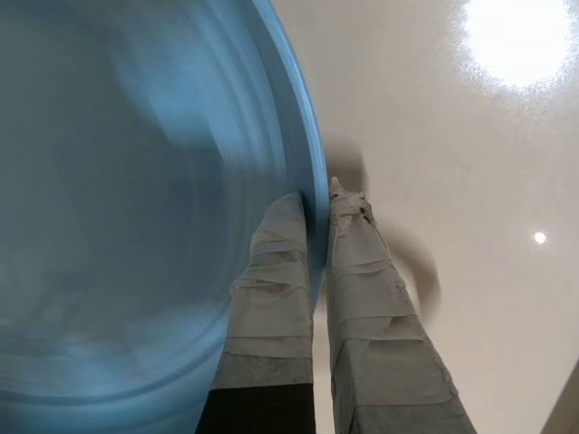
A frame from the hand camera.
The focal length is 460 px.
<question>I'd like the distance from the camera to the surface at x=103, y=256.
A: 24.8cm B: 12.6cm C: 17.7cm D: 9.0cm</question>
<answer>C</answer>
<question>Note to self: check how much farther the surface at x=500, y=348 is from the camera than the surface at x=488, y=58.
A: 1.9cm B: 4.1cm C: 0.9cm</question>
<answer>B</answer>
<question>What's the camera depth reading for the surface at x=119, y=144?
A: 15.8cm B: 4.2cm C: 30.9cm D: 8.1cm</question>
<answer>A</answer>
